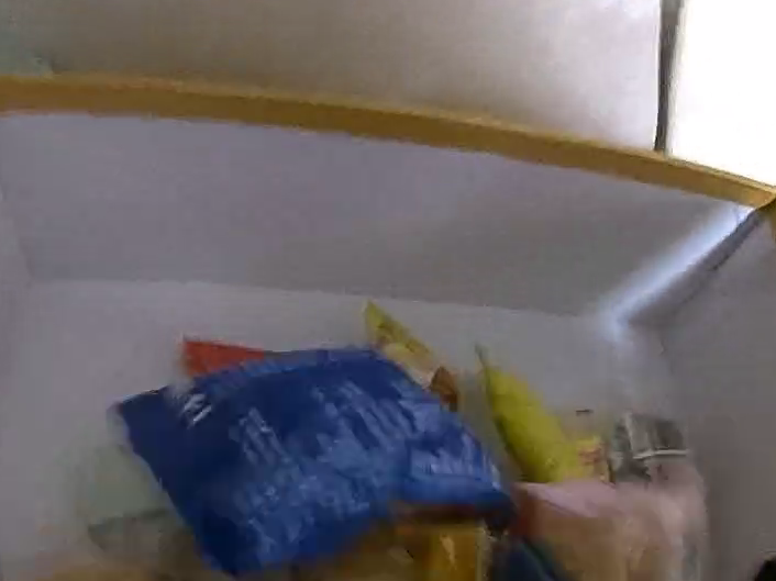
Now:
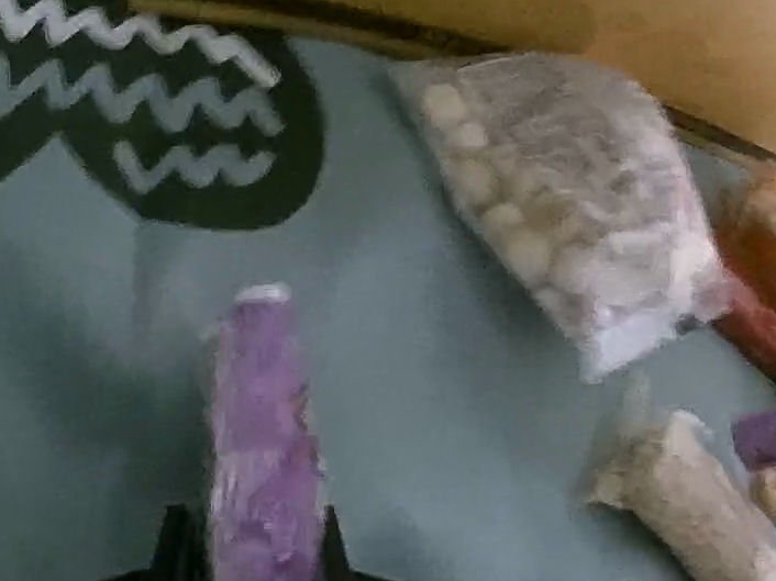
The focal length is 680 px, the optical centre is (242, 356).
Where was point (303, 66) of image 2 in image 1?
out of view
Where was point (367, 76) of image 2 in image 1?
out of view
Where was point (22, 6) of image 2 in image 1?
out of view
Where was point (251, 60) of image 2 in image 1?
out of view
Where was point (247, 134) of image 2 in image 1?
out of view
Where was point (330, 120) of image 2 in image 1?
out of view
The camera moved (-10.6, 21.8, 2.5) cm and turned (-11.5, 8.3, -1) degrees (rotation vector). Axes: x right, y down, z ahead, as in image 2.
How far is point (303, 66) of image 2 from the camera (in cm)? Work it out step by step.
Match in image 1: out of view, so can't triangulate
Depth ~ 18.1 cm
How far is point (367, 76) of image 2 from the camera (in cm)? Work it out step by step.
Match in image 1: out of view, so can't triangulate
Depth ~ 18.5 cm
